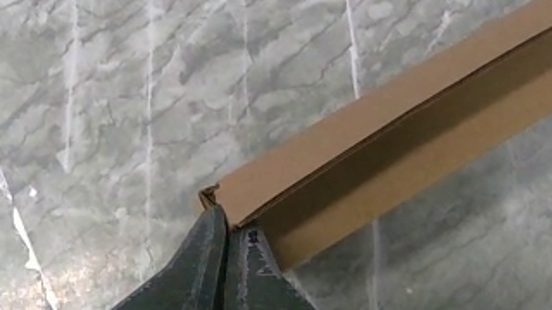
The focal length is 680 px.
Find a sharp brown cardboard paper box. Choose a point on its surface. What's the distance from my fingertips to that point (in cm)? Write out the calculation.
Where the fingertips would meet: at (234, 231), depth: about 14.9 cm
Sharp brown cardboard paper box: at (385, 147), depth: about 15.3 cm
Forward = object depth - fingertip depth = 15.3 - 14.9 = 0.4 cm
Right of the fingertips: about 3.4 cm
Down from the fingertips: about -1.8 cm
Total distance = sqrt(forward^2 + right^2 + down^2) = sqrt(0.4^2 + 3.4^2 + (-1.8)^2) = 3.9 cm
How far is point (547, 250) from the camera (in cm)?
23.9
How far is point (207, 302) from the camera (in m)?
0.094
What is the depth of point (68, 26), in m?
0.252
